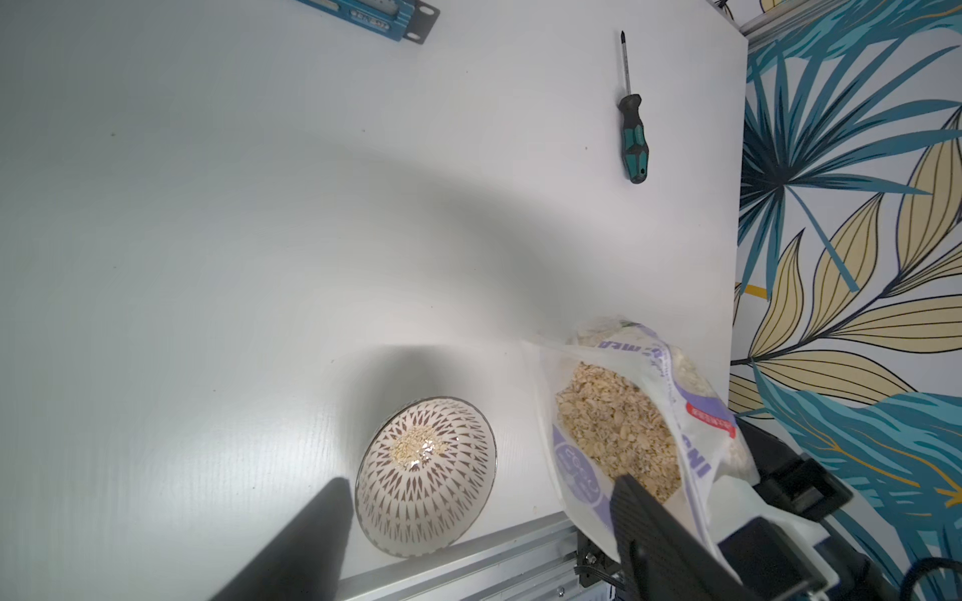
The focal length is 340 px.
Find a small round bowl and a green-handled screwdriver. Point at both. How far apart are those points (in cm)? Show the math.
Small round bowl: at (426, 474), depth ≈ 30.0 cm
Green-handled screwdriver: at (633, 130), depth ≈ 42.2 cm
Gap across the image ≈ 42.0 cm
Depth gap = 42.2 - 30.0 = 12.2 cm
Distance = √(gap across the image² + depth gap²) = √(42.0² + 12.2²) = 43.7 cm
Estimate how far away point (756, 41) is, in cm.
61.7
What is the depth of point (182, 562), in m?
0.231
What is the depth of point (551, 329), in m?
0.391
